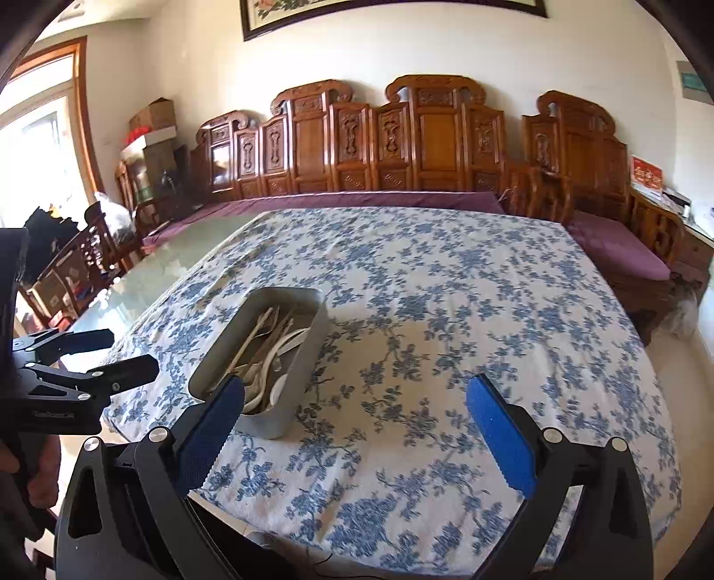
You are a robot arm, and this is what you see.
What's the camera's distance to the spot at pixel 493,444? 0.081 m
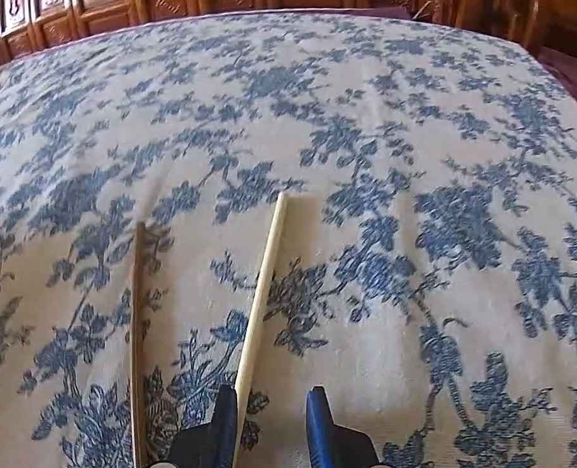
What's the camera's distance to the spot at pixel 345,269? 0.172 m
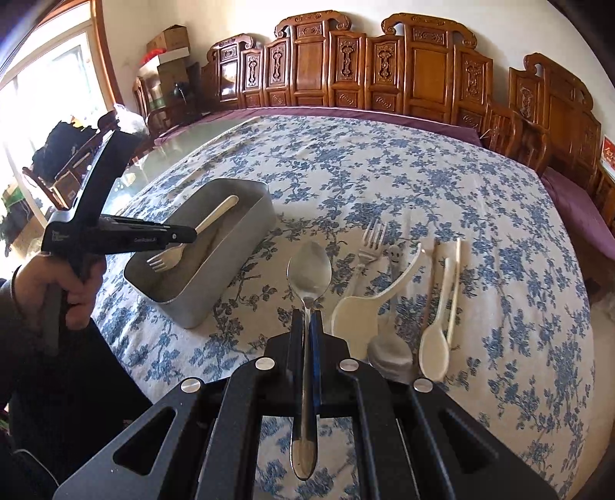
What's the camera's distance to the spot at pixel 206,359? 0.211 m
